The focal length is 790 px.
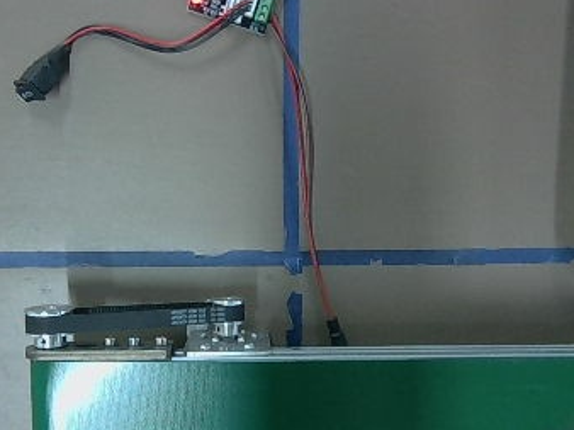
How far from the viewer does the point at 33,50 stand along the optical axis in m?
0.485

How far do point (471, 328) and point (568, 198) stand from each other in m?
0.102

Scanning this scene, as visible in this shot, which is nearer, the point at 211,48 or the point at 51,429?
the point at 51,429

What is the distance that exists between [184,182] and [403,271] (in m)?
0.150

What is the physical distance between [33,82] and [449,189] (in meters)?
0.264

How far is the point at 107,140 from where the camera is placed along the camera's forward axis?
49.1 centimetres

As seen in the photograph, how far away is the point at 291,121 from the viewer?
1.635 feet

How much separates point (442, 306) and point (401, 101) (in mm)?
133

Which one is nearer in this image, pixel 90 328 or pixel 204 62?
pixel 90 328

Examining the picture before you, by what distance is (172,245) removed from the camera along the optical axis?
19.58 inches

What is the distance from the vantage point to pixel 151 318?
1.454 ft

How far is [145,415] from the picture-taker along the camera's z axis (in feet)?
1.408

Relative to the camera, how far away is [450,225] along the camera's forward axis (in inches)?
20.02

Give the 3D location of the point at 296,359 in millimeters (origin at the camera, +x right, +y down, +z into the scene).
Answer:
(5, 80, 434)

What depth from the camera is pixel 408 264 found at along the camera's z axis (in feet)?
1.667

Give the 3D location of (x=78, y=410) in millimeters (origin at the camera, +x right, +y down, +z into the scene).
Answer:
(-115, 108, 427)

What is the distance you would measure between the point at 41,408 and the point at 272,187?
0.632ft

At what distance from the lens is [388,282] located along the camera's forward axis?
1.666 ft

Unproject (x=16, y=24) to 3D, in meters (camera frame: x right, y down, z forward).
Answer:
(-0.168, -0.118, 0.484)

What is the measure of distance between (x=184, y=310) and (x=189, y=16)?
0.182m

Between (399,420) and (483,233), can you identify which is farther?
(483,233)
